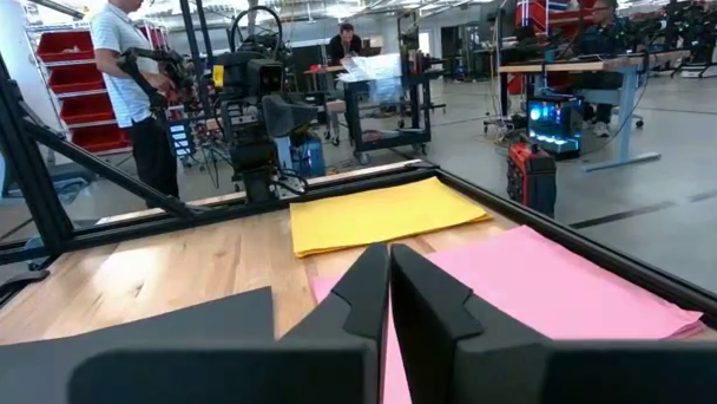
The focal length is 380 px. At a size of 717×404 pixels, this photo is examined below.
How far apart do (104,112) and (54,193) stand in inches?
140.13

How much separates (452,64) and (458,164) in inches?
86.57

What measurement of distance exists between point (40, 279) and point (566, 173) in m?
3.287

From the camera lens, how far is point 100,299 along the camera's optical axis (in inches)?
20.28

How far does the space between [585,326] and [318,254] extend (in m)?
0.342

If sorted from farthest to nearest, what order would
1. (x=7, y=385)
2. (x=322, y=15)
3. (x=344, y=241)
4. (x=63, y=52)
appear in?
1. (x=322, y=15)
2. (x=63, y=52)
3. (x=344, y=241)
4. (x=7, y=385)

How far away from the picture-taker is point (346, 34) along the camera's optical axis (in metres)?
4.435

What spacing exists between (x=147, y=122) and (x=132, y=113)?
0.090 m

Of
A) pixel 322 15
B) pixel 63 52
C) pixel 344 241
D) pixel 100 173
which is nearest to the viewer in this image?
pixel 344 241

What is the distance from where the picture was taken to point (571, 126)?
3422mm

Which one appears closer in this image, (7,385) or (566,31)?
(7,385)

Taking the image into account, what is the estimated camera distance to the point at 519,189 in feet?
7.568

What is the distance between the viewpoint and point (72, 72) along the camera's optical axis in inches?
136.54

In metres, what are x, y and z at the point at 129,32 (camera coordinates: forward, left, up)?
(2.099, 1.274, 0.940)

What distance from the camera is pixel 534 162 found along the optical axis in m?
2.159

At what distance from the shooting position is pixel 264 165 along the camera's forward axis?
2.431ft

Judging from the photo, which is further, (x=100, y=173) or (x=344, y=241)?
(x=100, y=173)

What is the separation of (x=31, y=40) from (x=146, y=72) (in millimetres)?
2439

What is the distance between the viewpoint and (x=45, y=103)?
3680mm

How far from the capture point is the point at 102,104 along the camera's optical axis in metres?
3.573

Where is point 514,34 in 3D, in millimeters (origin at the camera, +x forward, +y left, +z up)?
(3694, -1513, 1615)

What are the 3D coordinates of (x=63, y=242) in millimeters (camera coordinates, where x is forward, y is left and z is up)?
(685, 536, -74)
